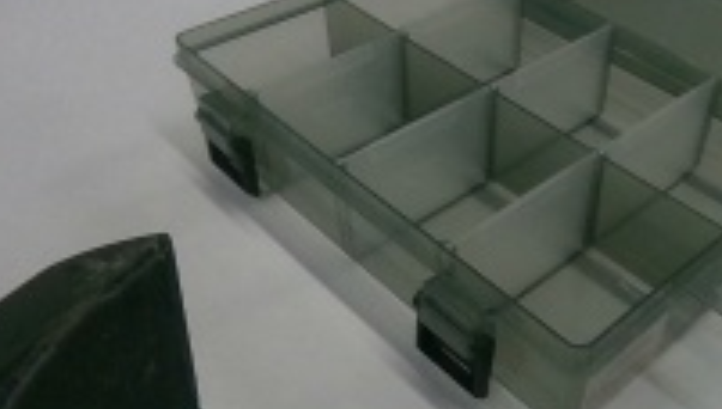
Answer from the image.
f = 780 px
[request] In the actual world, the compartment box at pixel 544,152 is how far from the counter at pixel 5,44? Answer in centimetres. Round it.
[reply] Approximately 26 centimetres
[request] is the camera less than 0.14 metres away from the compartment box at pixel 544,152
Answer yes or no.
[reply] No
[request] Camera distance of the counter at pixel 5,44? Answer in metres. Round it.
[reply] Approximately 0.39 metres
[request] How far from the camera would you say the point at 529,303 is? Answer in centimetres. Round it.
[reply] Approximately 24 centimetres
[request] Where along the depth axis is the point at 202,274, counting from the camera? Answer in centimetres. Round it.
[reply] Approximately 27 centimetres
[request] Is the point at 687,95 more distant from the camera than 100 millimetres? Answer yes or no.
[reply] Yes
